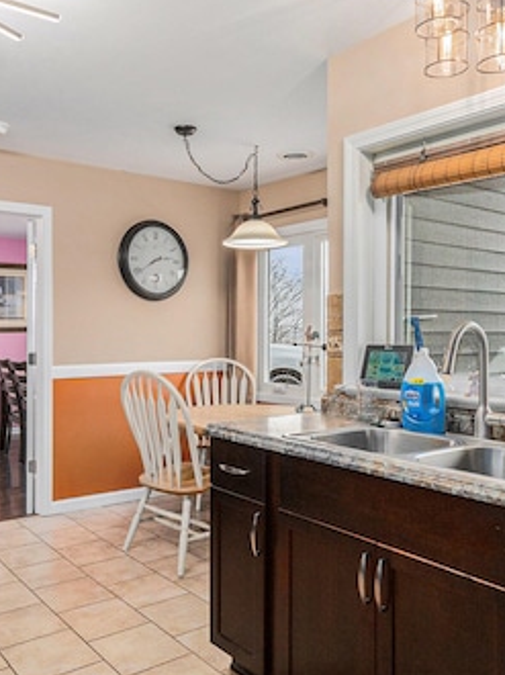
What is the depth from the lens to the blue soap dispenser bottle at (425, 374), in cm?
211.1
